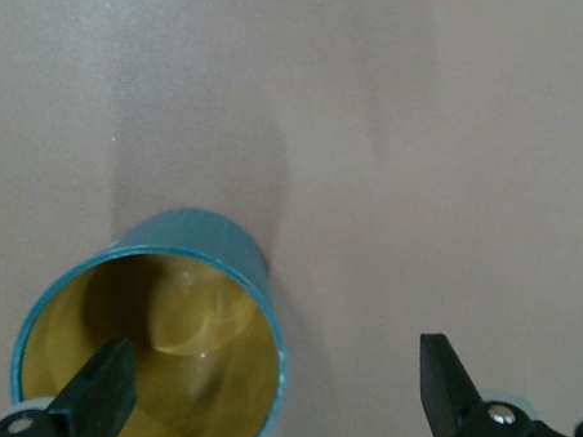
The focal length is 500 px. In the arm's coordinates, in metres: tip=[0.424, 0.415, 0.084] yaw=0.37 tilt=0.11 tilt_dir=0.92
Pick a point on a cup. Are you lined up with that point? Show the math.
Cup: at (179, 286)
Spot straight below the gripper: (270, 277)
Gap right in the picture ≈ -0.043 m
Gap up in the picture ≈ -0.002 m
Picture right, in the arm's axes = (cos(yaw), sin(yaw)) = (cos(0.37), sin(0.37)) = (0.932, 0.362)
Picture up, in the arm's axes = (-sin(yaw), cos(yaw)) = (-0.362, 0.932)
Move = gap right * picture right + gap up * picture up = -0.043 * (0.932, 0.362) + (-0.002) * (-0.362, 0.932) = (-0.039, -0.017) m
Target = tip + move = (0.424, 0.415) + (-0.039, -0.017) = (0.385, 0.398) m
Length of the move = sqrt((-0.039)^2 + (-0.017)^2) = 0.043 m
Lined up (within 0.02 m)? 0.043 >= 0.02, so no
